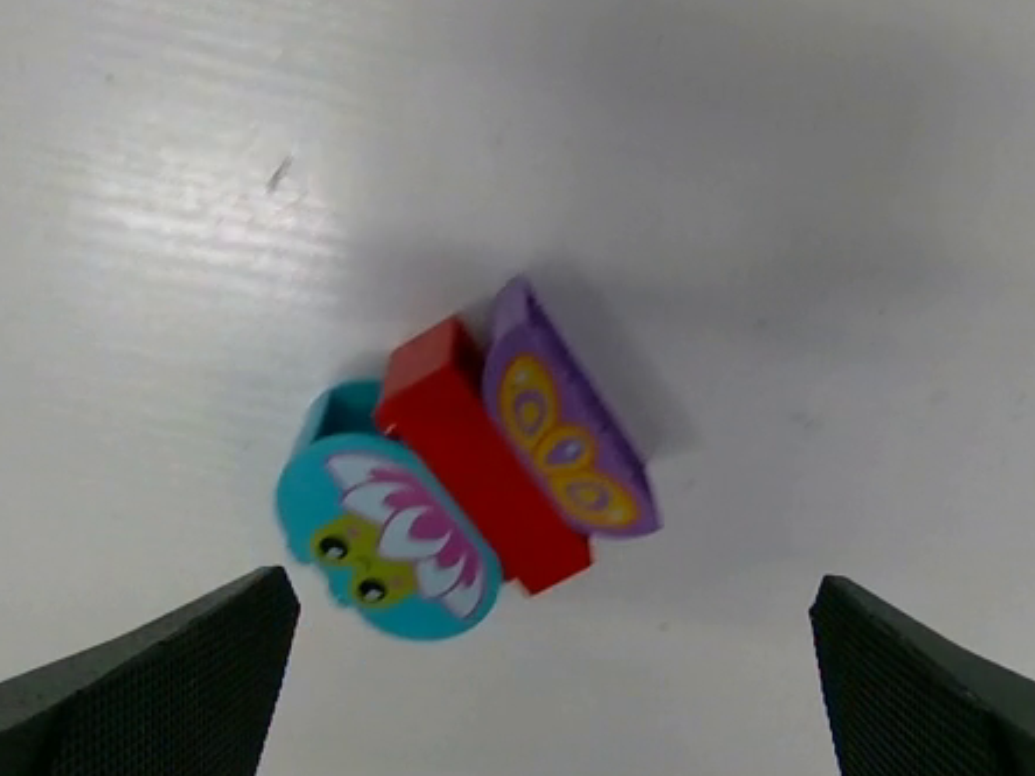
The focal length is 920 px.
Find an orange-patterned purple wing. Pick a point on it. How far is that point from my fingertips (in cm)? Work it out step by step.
Where the fingertips would meet: pixel (550, 587), depth ≈ 14.9 cm
Orange-patterned purple wing: pixel (572, 413), depth ≈ 20.5 cm
Forward = object depth - fingertip depth = 20.5 - 14.9 = 5.6 cm
Right of the fingertips ≈ 0.3 cm
Down from the fingertips ≈ -3.2 cm
Total distance = sqrt(forward^2 + right^2 + down^2) = sqrt(5.6^2 + 0.3^2 + (-3.2)^2) = 6.5 cm
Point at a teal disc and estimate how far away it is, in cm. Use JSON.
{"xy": [385, 544], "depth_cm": 21.9}
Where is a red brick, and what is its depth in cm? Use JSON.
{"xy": [472, 439], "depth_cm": 20.7}
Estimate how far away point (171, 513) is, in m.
0.246
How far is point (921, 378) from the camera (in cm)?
24.2
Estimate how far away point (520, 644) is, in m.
0.278
